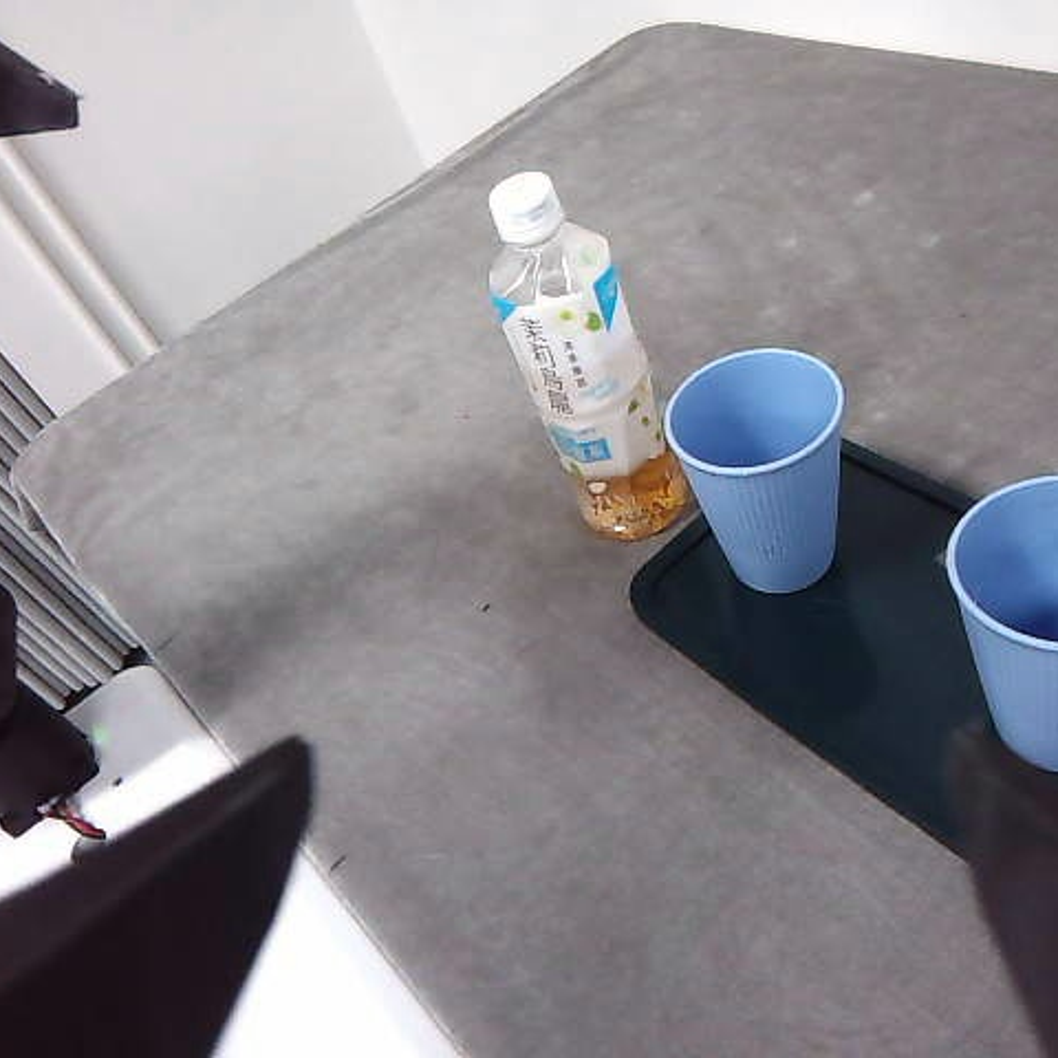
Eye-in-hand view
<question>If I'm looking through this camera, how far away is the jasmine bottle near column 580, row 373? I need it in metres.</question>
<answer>0.480 m</answer>
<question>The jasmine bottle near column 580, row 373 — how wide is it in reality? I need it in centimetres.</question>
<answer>5.9 cm</answer>
